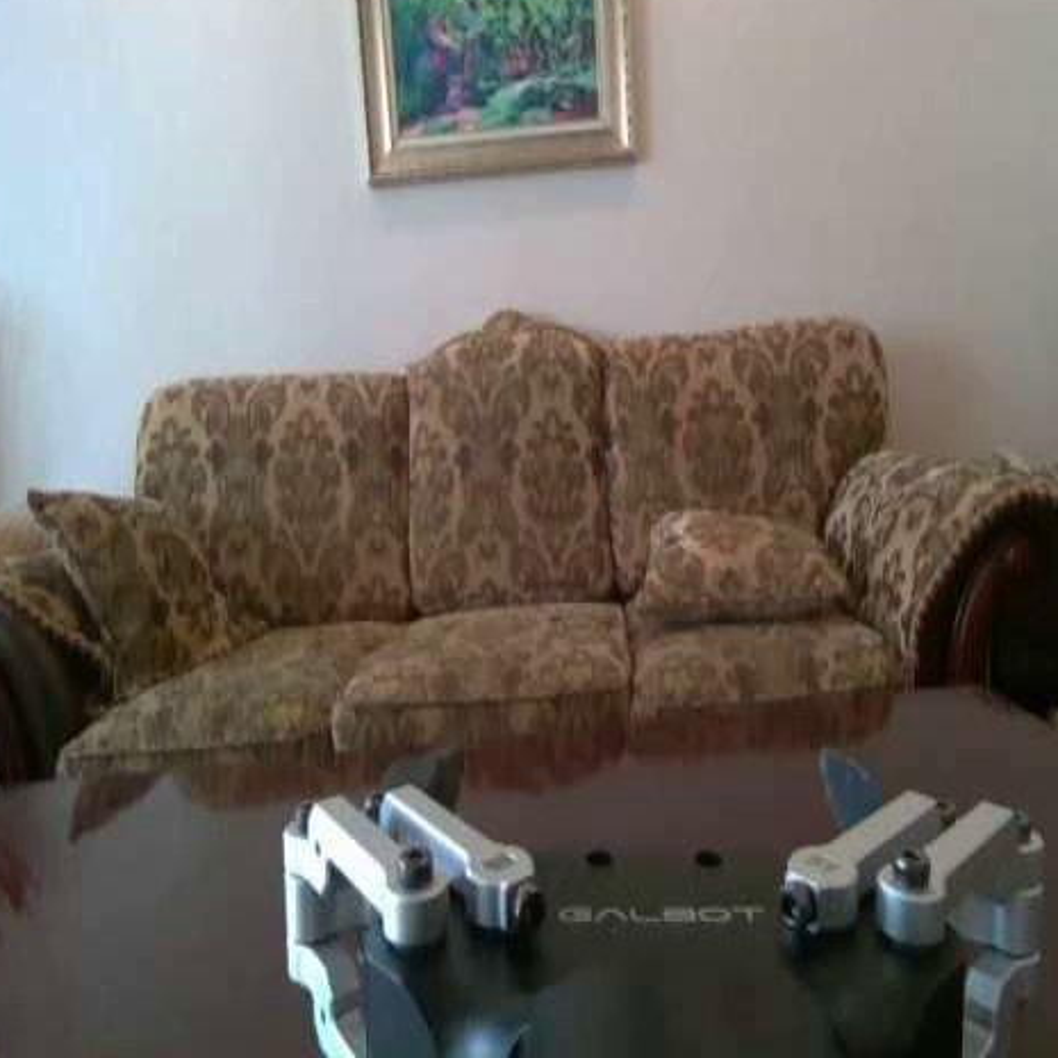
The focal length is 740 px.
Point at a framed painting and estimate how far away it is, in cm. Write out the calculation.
Position in the image: (499, 64)
Edges: (365, 75), (636, 60)
Size in pixels = √((636 − 365)² + (75 − 60)²) = 271 px
Actual size ≈ 78.9 cm
Depth = focal length × actual size / size in pixels = 740 × 78.9 / 271 = 215.4 cm
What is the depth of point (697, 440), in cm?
192.1
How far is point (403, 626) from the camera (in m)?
1.897
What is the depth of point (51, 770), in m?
1.414
